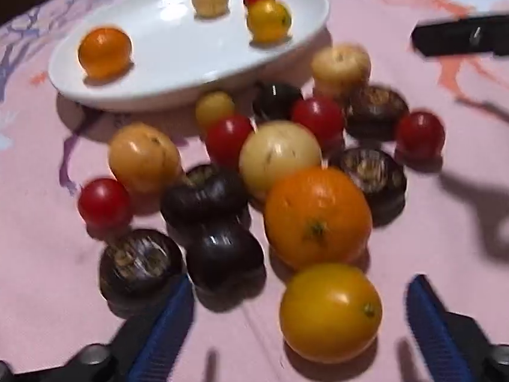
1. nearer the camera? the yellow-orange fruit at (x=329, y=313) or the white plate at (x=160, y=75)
yellow-orange fruit
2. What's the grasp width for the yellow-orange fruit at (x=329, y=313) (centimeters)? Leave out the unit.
3.7
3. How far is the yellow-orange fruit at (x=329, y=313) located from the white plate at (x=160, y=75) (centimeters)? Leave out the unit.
24.0
